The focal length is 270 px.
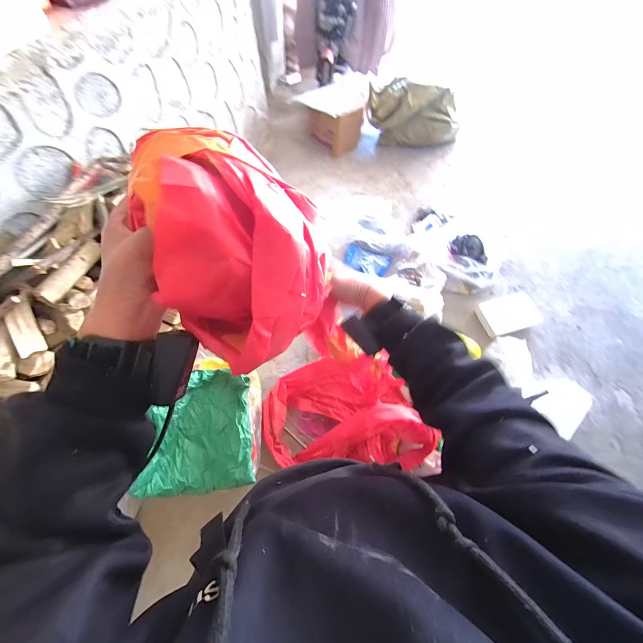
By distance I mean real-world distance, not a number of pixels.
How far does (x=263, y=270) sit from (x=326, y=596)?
215mm

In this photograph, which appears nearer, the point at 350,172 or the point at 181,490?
the point at 181,490

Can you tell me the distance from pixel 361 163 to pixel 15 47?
213.4 cm

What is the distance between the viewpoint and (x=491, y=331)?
1.52m

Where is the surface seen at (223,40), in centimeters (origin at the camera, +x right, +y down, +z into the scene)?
(-59.8, -171.0, 165.7)

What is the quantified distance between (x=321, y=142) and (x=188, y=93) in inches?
46.82

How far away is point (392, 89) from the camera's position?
219.2 centimetres

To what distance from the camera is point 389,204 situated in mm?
2076

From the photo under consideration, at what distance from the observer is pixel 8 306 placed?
0.82m

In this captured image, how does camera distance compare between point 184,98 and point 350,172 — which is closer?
point 184,98

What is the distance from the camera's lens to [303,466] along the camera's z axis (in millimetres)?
413

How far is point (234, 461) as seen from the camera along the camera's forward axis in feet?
3.24

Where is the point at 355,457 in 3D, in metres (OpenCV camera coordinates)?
(0.132, 0.528, 1.061)

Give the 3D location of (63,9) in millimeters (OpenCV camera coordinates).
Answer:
(-835, -1009, 881)

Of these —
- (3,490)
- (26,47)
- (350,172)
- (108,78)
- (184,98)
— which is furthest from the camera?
(350,172)

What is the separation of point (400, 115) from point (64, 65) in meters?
2.23

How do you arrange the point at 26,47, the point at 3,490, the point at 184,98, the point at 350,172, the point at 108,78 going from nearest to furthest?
the point at 3,490 < the point at 26,47 < the point at 108,78 < the point at 184,98 < the point at 350,172

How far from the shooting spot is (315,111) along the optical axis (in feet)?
7.39

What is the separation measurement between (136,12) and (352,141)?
173.4cm

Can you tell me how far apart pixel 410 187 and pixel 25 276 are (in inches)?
92.97

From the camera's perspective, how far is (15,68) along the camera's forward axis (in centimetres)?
80.3

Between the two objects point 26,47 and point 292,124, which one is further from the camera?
point 292,124

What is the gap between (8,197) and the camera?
86.6cm
